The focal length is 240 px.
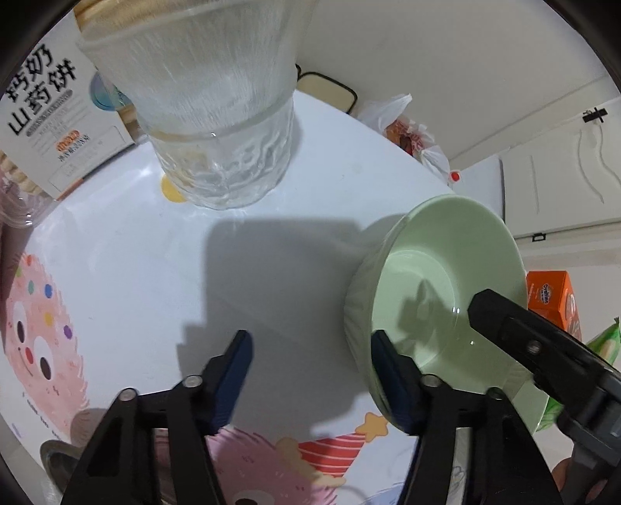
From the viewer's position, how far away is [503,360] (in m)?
0.099

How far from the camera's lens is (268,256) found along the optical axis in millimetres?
136

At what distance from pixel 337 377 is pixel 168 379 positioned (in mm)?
109

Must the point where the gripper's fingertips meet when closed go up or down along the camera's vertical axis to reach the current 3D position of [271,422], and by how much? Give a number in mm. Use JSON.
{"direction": "down", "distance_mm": 62}

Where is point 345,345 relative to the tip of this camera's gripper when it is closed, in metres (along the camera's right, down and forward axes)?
(0.021, 0.010, 0.012)

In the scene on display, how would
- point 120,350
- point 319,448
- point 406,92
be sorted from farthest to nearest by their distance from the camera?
point 406,92 > point 319,448 > point 120,350

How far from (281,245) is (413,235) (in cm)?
7.6

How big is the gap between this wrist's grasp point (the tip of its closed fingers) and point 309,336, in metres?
0.009

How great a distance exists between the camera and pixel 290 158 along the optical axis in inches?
5.52

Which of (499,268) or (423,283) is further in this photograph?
(423,283)

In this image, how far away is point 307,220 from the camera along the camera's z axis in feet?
0.462

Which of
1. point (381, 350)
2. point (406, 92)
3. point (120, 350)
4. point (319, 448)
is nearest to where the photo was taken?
point (381, 350)

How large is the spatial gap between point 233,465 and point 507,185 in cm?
178.7

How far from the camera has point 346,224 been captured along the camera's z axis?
145mm

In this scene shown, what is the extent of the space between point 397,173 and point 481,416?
155 mm

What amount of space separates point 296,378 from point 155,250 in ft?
0.382

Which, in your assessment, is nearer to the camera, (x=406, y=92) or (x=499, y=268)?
(x=499, y=268)

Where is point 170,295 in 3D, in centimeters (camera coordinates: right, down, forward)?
(-8.4, 1.3, 12.5)

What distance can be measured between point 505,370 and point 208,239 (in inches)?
7.49

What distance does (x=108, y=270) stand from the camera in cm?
11.6

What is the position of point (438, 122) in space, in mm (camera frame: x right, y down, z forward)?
(423, -499, 603)

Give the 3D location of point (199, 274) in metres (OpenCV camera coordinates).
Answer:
(-0.065, 0.001, 0.128)

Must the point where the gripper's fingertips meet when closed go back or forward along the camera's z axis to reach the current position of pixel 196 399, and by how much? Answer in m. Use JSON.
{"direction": "back", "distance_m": 0.063}

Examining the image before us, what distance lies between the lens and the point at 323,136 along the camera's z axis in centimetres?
14.5

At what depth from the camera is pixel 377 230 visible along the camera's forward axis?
0.149 m

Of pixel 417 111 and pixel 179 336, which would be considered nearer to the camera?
pixel 179 336

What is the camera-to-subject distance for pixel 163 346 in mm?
122
